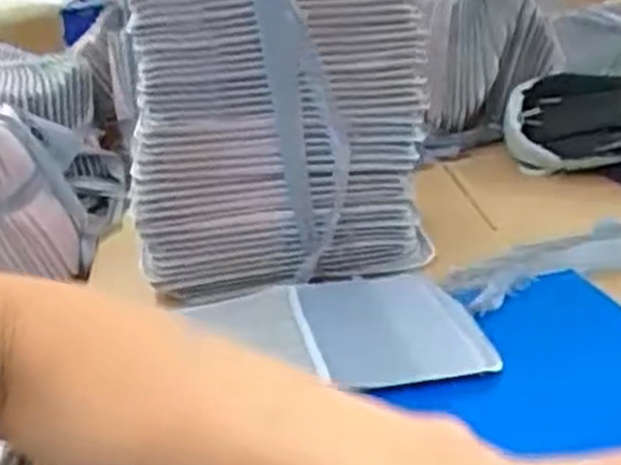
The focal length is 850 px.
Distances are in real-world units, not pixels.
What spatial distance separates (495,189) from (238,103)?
0.460 metres

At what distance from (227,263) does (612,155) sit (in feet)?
1.853

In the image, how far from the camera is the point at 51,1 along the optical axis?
91.81 inches

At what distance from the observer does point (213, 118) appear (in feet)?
3.019

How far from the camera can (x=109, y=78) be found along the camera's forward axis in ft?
4.729

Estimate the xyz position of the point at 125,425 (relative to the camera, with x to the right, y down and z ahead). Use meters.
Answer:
(-0.080, 0.083, 0.373)

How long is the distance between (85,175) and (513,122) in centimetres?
67.0

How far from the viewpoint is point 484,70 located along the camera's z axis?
1.470 metres

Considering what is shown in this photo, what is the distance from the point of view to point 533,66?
54.40 inches

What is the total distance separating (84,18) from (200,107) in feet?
5.952

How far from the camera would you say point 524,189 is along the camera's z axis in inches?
47.38

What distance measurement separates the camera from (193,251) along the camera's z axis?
993 millimetres

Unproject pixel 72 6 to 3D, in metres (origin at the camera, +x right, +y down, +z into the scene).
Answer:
(-0.705, -0.667, 2.439)

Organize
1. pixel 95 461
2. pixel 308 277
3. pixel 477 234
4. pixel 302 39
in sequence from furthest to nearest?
pixel 477 234
pixel 308 277
pixel 302 39
pixel 95 461

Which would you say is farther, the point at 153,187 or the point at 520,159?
the point at 520,159

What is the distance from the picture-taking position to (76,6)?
8.170 feet

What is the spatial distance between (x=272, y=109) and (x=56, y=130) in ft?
1.519

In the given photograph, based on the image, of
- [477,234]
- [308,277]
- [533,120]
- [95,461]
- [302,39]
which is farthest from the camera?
[533,120]

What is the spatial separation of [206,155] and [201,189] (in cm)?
4.3

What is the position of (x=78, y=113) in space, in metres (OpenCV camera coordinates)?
(-0.368, -0.188, 1.319)

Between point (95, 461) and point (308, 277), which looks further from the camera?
point (308, 277)

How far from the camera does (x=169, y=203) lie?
968 mm

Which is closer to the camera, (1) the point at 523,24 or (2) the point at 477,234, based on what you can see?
(2) the point at 477,234
